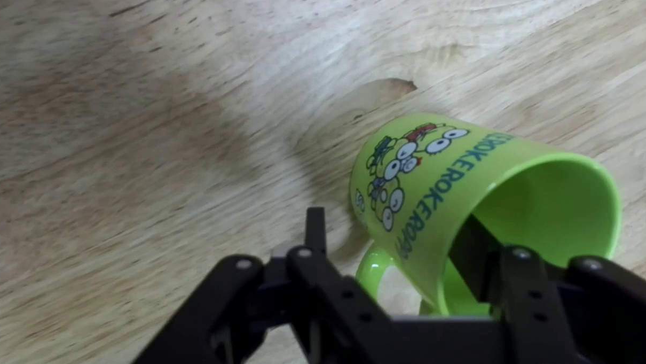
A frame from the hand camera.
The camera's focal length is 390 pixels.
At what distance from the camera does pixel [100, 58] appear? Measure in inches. ~6.8 inches.
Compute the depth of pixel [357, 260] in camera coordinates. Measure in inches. ~9.7 inches.
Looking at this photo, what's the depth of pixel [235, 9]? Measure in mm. ~181 millimeters.
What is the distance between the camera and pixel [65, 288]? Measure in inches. ~7.9 inches.
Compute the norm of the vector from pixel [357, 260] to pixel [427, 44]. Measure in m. ~0.133 meters.
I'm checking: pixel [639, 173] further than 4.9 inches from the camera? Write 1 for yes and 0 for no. 1
